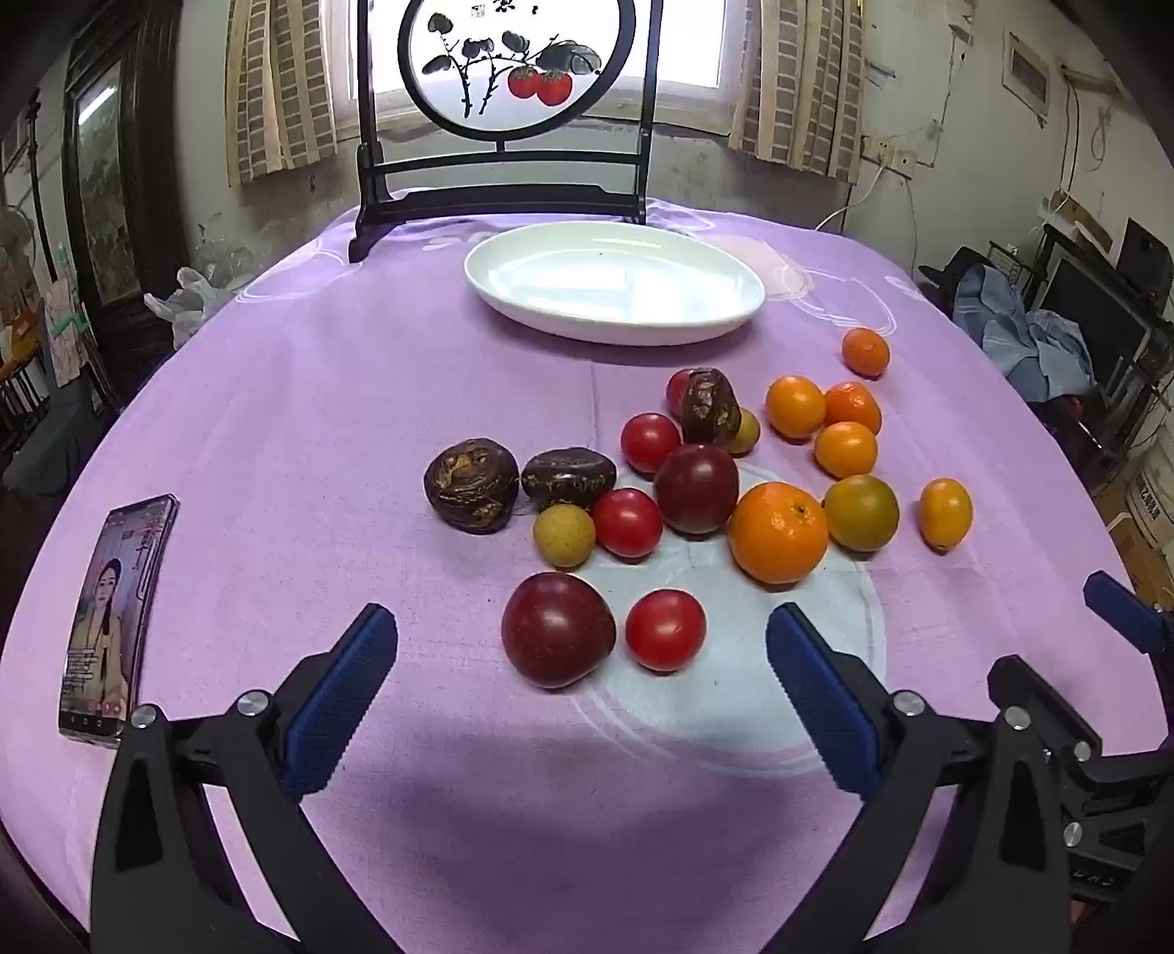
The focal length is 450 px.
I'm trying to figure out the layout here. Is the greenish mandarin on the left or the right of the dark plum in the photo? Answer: Right
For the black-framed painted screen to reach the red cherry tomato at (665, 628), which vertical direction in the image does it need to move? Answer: Down
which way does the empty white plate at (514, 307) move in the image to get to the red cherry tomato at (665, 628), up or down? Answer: Down
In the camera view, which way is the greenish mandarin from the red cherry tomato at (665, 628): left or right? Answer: Right
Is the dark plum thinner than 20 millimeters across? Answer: No
